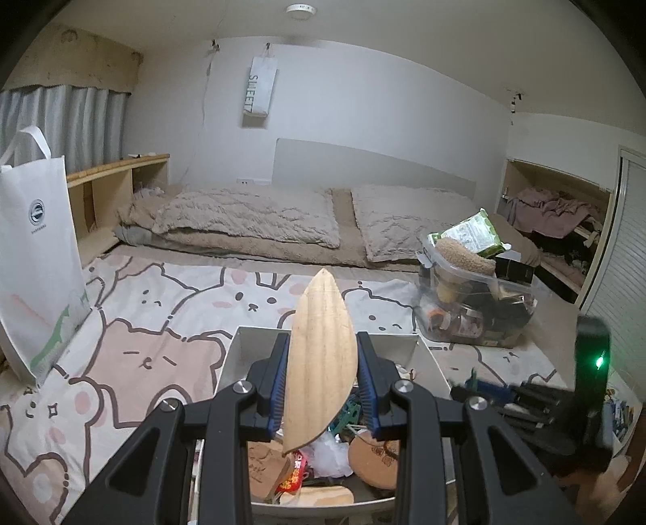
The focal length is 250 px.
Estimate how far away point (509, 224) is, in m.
1.147
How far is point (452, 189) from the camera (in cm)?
122.6
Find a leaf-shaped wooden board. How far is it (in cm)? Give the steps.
Location: (321, 360)
Edges: (287, 360), (357, 365)
Size in pixels = √((357 − 287)² + (365 − 360)²) = 70 px
Real size ≈ 3.0 cm
Depth = focal length × real size ÷ size in pixels = 250 × 3.0 ÷ 70 = 10.7 cm
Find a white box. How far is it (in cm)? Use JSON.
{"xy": [252, 343], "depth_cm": 37.9}
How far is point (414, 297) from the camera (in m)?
0.716
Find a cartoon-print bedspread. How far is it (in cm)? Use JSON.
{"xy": [156, 336], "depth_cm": 42.9}
